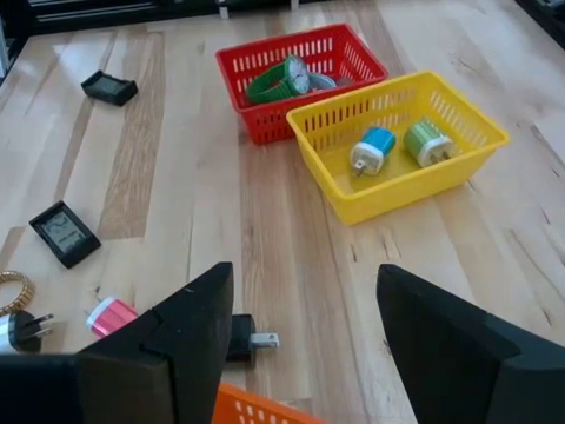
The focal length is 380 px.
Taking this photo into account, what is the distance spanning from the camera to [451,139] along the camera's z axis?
350 millimetres

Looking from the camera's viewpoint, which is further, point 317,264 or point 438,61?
point 438,61

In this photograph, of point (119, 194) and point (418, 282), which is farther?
point (119, 194)

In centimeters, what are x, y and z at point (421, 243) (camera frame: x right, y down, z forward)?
(11.6, 2.6, 32.1)

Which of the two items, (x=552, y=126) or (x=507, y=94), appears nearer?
(x=552, y=126)

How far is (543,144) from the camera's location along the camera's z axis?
38.1cm

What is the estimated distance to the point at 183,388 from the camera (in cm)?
6.5

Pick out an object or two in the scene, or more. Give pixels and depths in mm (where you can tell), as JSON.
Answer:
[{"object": "green ring", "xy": [272, 84]}, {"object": "blue-and-white plug", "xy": [371, 152], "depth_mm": 344}, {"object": "green-and-white plug", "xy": [429, 143], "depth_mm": 347}]

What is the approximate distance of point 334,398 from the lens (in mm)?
253

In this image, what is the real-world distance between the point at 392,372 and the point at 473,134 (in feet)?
0.697

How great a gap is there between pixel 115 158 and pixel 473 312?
0.399m

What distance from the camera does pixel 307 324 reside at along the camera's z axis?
284 mm

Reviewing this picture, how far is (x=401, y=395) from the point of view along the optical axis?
0.828 feet

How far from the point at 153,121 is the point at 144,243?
16.7 centimetres

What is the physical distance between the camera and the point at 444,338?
73 millimetres

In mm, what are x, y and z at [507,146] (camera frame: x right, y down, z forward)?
(222, -64, 382)

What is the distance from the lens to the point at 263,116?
1.198 ft

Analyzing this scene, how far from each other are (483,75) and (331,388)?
39.5cm
